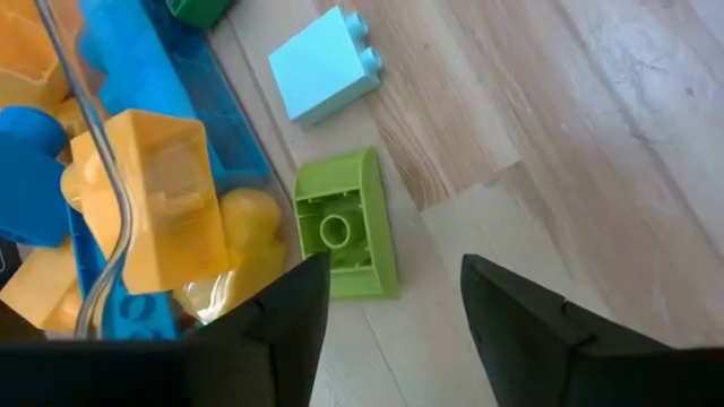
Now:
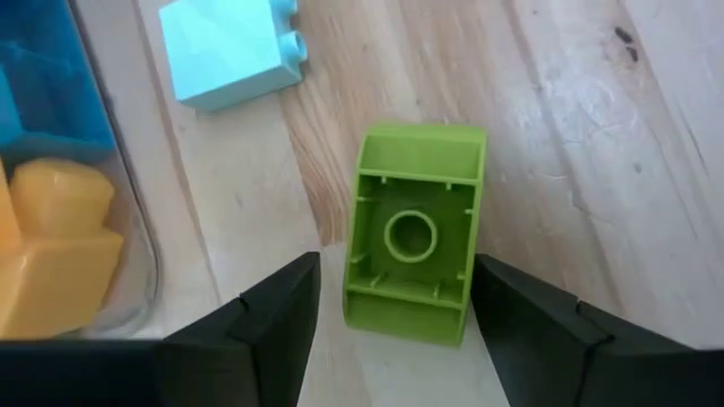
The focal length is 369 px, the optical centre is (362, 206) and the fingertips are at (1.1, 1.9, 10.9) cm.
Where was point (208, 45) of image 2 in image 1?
[307, 75]
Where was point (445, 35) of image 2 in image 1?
[492, 20]
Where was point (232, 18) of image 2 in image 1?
[322, 49]
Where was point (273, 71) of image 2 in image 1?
[358, 82]
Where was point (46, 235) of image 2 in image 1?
[243, 252]
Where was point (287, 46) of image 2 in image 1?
[367, 60]
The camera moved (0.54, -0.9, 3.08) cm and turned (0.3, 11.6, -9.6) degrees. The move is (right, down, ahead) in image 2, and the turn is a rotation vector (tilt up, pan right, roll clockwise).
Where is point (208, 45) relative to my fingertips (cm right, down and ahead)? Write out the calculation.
Match in image 1: (307, 75)
Lens distortion: small
Without the rotation = (307, 75) rotated by (-0.3, -11.6, 9.6) degrees = (252, 57)
Disparity in x = 252 − 208 = 44 px
Pixels from centre = 252 − 362 = -110 px
Depth = (focal length × move right − pixels from centre × move ahead) / disparity = (369 × 0.54 − (-110) × 3.08) / 44 = (199.26 − (-338.8)) / 44 = 538.06 / 44 = 12.2 cm
Right of the camera = (x − centre x) × depth / focal length = (208 − 362) × 12.2 / 369 = -5.1 cm
Down from the camera = (y − centre y) × depth / focal length = (45 − 206) × 12.2 / 369 = -5.3 cm
From the fingertips = (right, down, depth) − fingertips = (-5.1, -5.3, 12.2) − (1.1, 1.9, 10.9) = (-6.2, -7.2, 1.3) cm
Between the fingers? no
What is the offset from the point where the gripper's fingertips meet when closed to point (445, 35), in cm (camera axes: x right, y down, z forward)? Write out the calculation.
Match in image 1: (492, 20)
Lens distortion: small
Without the rotation = (492, 20) rotated by (-0.3, -11.6, 9.6) degrees = (440, 49)
Disparity in y = 49 − 35 = 14 px
Pixels from centre = 49 − 206 = -157 px
Depth = (focal length × move down − pixels from centre × move ahead) / disparity = (369 × (-0.9) − (-157) × 3.08) / 14 = (-332.1 − (-483.56)) / 14 = 151.46 / 14 = 10.8 cm
Right of the camera = (x − centre x) × depth / focal length = (445 − 362) × 10.8 / 369 = 2.4 cm
Down from the camera = (y − centre y) × depth / focal length = (35 − 206) × 10.8 / 369 = -5.0 cm
From the fingertips = (right, down, depth) − fingertips = (2.4, -5.0, 10.8) − (1.1, 1.9, 10.9) = (1.3, -6.9, -0.1) cm
Between the fingers? no
